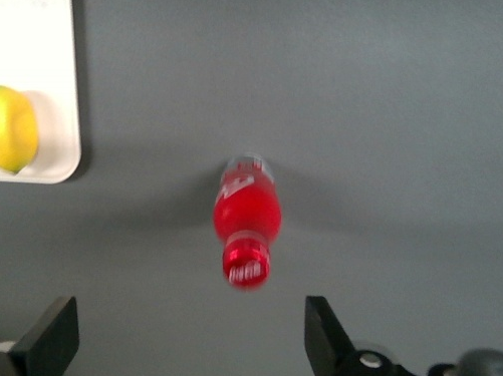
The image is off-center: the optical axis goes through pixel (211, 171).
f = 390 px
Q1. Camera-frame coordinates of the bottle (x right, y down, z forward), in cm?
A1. (2.5, 2.3, 25.7)

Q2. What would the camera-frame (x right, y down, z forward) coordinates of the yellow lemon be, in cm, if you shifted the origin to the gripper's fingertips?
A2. (-17.0, -10.2, 17.6)

